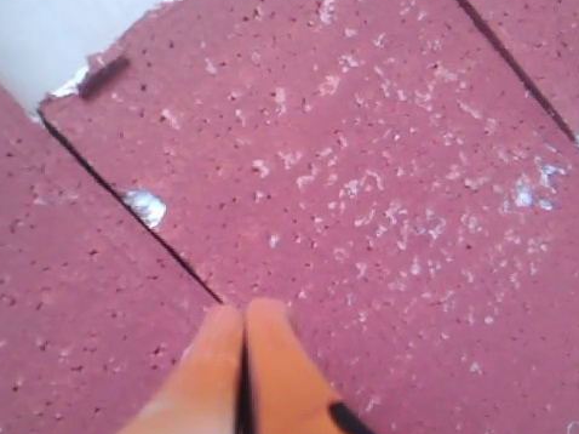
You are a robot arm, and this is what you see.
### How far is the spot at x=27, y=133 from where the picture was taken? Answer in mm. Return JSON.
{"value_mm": 149}

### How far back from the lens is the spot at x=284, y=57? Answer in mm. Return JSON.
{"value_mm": 172}

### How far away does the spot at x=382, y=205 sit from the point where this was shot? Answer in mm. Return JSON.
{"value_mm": 182}

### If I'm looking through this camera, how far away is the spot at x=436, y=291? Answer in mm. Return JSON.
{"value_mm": 188}

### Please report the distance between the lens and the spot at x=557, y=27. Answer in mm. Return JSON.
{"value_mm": 201}

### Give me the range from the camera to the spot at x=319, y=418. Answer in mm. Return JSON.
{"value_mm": 79}

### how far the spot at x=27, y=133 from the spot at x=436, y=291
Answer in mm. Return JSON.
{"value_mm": 126}

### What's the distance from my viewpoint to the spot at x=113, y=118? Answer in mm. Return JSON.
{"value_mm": 157}

